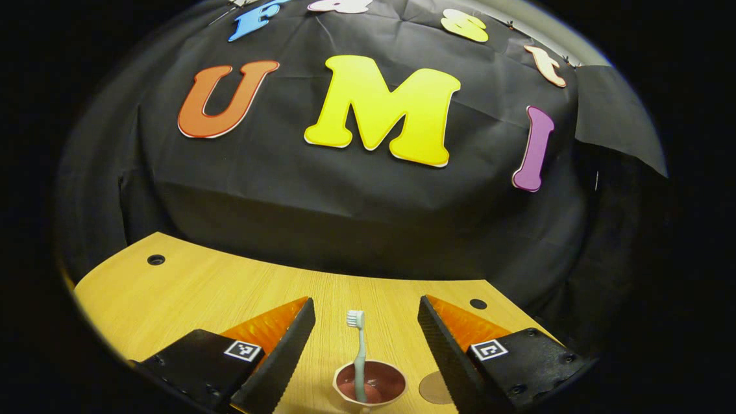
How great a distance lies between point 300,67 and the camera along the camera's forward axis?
378 millimetres

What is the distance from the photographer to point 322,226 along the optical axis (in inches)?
18.03

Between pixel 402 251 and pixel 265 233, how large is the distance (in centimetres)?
33.7

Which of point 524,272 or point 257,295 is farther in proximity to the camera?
point 524,272

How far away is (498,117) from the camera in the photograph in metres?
0.434

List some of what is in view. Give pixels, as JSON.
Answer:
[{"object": "tan cup", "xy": [370, 387]}, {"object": "pale green toothbrush", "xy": [359, 358]}, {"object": "round brown coaster", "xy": [435, 388]}]

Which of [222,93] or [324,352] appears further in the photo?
[222,93]

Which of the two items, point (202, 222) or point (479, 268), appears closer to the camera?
point (202, 222)

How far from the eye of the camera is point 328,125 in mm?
413

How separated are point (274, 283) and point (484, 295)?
1.786 feet

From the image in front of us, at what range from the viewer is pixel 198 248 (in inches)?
15.66

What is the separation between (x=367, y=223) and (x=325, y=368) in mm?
346

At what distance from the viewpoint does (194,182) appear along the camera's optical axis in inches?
15.07

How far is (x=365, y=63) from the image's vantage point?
38.9 centimetres

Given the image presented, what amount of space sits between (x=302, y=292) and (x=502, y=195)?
0.571m

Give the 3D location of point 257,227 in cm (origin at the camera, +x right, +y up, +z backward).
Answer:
(-25.8, -5.2, -43.7)

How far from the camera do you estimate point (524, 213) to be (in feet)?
1.669

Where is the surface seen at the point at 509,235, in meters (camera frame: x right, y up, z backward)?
(0.438, -0.096, -0.528)
